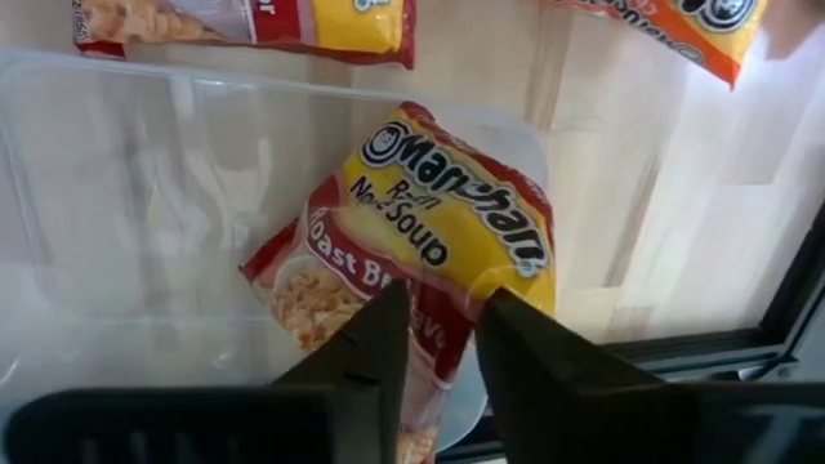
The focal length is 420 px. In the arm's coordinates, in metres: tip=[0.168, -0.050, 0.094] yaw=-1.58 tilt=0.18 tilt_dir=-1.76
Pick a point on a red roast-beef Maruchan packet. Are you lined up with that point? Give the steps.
Red roast-beef Maruchan packet: at (426, 245)
Going straight down, the gripper lands at: (448, 303)
Offset right in the image ~ -0.003 m
Offset up in the image ~ 0.012 m
Image right, in the arm's axes = (cos(yaw), sin(yaw)) = (cos(-1.58), sin(-1.58)) = (-0.009, -1.000)
Image up, in the arm's axes = (-sin(yaw), cos(yaw)) = (1.000, -0.009)
Move = offset right * image right + offset up * image up = -0.003 * (-0.009, -1.000) + 0.012 * (1.000, -0.009) = (0.012, 0.003) m
Target = tip + move = (0.168, -0.050) + (0.012, 0.003) = (0.180, -0.047) m
Distance to move = sqrt(0.012**2 + 0.003**2) = 0.012 m
Lined up (within 0.02 m)? 0.012 < 0.02, so yes
